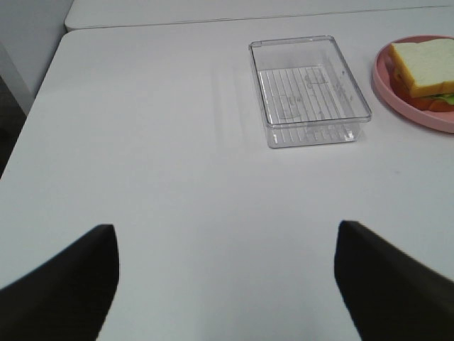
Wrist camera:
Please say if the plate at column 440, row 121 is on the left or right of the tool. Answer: I'd say right.
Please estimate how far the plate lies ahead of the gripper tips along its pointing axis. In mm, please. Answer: Roughly 342 millimeters.
